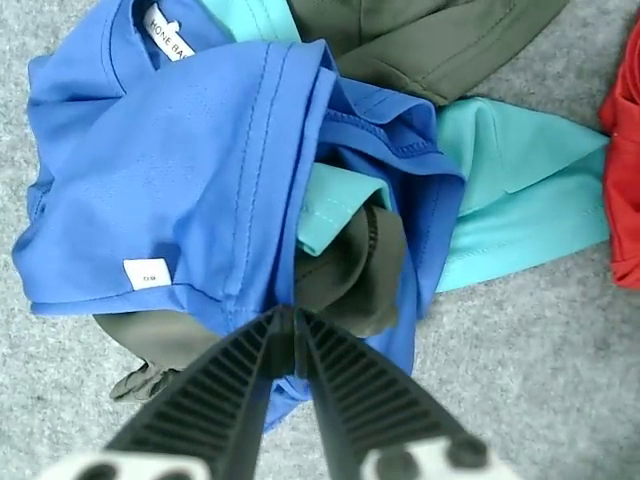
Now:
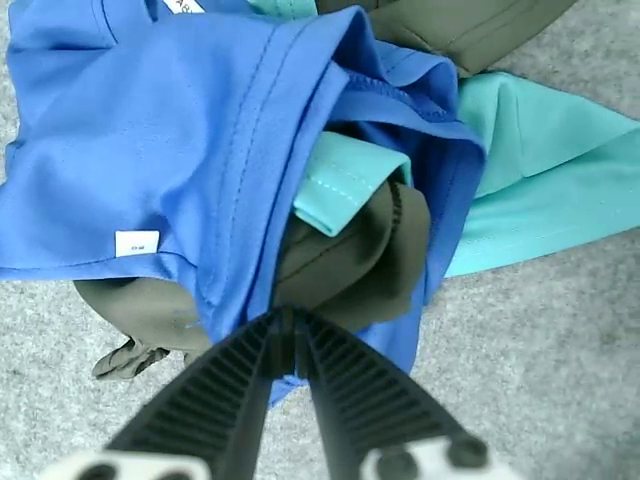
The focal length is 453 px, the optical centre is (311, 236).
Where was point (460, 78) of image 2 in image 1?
[439, 107]
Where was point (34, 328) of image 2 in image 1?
[56, 355]
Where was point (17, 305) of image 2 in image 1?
[40, 334]
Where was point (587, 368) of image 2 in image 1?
[584, 374]
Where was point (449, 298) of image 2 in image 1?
[445, 311]
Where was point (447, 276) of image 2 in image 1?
[440, 291]
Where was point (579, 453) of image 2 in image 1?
[582, 460]
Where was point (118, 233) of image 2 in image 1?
[126, 262]
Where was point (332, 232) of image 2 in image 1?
[315, 252]
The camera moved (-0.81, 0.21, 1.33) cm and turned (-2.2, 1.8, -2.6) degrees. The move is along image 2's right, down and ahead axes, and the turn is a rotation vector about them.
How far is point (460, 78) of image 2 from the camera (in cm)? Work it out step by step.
Same point in image 1: (439, 107)
Lens distortion: small
With the camera's turn undone = (439, 107) rotated by (2.2, -1.8, 2.6) degrees = (431, 95)
Parallax in x = 431 − 460 = -29 px
Pixels from centre = 431 − 311 = 120 px
Depth = (focal length × move right − pixels from centre × move ahead) / parallax = (453 × (-0.81) − 120 × 1.33) / (-29) = (-366.93 − 159.6) / (-29) = -526.53 / (-29) = 18.2 cm
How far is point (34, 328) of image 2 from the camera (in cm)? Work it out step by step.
Same point in image 1: (56, 355)
Lens distortion: small
With the camera's turn undone = (56, 355) rotated by (2.2, -1.8, 2.6) degrees = (34, 327)
Parallax in y = 327 − 328 = -1 px, too small to triangulate
Depth ≈ 23.2 cm
